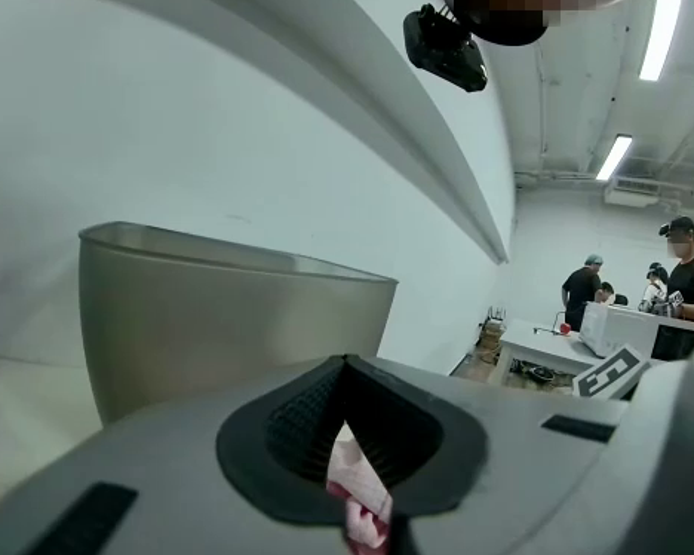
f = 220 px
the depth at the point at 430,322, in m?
1.230 m.

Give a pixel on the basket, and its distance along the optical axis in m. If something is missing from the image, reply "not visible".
215,333, 0.139 m

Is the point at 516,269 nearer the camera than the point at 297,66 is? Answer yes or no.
No.

